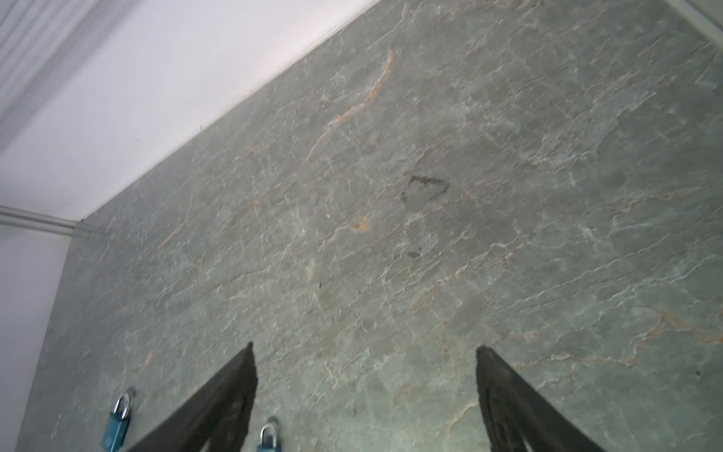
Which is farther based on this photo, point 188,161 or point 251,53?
point 188,161

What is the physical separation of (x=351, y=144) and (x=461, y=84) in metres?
0.137

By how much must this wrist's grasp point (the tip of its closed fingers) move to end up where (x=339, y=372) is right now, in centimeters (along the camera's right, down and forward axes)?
(-2.5, 8.9, 14.9)

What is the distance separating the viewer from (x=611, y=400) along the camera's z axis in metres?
0.161

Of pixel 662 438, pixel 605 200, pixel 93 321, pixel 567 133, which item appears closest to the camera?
pixel 662 438

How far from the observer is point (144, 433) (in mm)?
337

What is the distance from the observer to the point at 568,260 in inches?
7.50

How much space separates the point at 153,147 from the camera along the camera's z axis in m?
0.542

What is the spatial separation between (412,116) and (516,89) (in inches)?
4.01

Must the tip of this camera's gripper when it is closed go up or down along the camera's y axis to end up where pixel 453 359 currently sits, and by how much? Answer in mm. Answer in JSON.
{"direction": "down", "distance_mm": 57}

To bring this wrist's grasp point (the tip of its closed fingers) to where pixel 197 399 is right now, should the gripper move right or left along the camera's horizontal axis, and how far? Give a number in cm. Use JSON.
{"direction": "left", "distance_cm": 4.7}

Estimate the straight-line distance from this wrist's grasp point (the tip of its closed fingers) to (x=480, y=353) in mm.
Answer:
44

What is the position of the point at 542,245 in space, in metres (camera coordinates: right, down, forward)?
(0.139, 0.020, 0.200)

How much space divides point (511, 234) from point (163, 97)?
593mm

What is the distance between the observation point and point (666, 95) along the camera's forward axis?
0.192 metres

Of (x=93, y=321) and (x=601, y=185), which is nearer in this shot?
(x=601, y=185)

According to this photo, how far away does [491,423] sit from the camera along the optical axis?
8.2 cm

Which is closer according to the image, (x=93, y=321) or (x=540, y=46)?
(x=540, y=46)

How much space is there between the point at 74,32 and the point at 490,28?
566 mm

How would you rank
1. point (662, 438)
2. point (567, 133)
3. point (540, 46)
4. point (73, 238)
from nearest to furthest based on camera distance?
point (662, 438) → point (567, 133) → point (540, 46) → point (73, 238)

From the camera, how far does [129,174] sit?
1.901 ft

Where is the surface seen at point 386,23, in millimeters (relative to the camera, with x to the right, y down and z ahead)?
(28, -251, 350)

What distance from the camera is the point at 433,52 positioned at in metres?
0.301

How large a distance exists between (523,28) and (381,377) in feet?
1.143

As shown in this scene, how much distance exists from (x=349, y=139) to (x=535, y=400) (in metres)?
0.295

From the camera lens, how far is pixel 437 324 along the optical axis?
0.217m

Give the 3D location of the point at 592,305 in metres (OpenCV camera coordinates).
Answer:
(0.159, 0.058, 0.178)
